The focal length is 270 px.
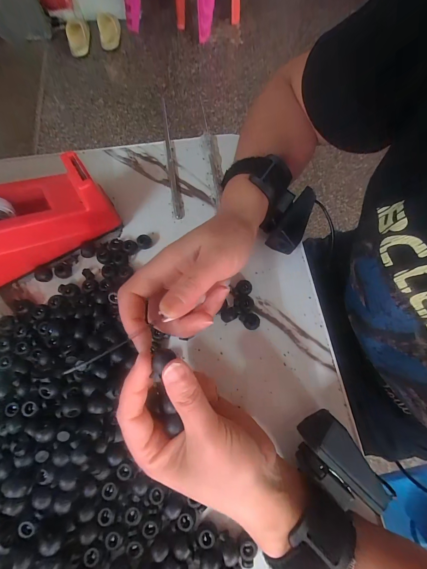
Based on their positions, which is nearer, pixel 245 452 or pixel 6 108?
pixel 245 452

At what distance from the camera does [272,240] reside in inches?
10.72

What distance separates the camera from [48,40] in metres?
1.267

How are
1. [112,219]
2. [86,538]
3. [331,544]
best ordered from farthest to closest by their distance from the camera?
[112,219] > [86,538] > [331,544]

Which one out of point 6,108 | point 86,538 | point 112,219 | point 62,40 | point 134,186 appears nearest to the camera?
point 86,538

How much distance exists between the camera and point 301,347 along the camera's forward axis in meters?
0.261

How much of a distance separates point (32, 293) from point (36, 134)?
4.090 feet

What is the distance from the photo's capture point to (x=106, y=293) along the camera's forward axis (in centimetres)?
26.2

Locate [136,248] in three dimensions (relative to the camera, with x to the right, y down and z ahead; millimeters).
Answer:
(-82, -38, 285)

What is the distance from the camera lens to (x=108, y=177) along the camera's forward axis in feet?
1.047

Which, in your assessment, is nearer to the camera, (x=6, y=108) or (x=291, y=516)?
(x=291, y=516)

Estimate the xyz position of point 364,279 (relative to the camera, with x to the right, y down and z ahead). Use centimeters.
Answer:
(13.4, -0.5, 24.1)

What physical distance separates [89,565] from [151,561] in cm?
4.5

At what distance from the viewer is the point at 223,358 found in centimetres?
25.7

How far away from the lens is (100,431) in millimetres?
219

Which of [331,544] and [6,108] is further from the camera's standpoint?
[6,108]

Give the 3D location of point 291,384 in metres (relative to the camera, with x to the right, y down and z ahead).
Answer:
(0.072, 0.092, 0.250)

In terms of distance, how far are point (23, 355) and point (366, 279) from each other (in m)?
0.313

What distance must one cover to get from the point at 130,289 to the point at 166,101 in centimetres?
144.1

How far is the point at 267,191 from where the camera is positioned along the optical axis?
24.1 cm

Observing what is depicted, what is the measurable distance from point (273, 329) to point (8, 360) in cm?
24.5

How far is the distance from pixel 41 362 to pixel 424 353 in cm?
31.3

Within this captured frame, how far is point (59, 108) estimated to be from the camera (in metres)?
1.184
